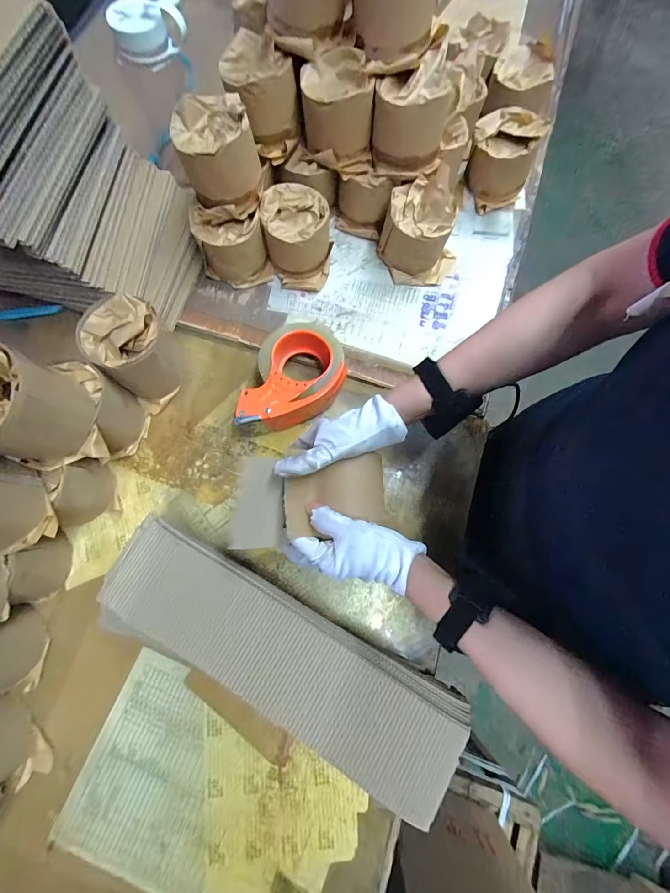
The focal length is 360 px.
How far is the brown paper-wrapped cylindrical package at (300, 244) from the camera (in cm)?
52.1
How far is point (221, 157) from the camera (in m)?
0.42
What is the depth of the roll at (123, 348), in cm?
47.1
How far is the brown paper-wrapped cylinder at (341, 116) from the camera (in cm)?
47.8
